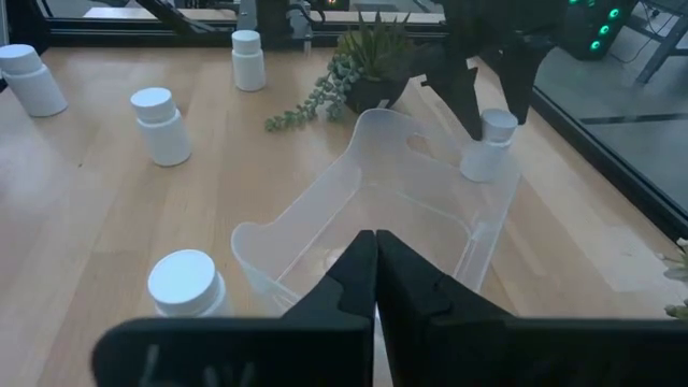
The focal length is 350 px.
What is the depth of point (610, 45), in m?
3.01
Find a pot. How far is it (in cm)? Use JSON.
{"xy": [369, 91], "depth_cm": 41.8}
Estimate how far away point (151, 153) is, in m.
0.35
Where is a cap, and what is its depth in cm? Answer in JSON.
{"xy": [185, 285], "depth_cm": 19.3}
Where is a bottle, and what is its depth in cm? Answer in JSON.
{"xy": [161, 124], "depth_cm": 33.0}
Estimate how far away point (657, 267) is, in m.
0.31
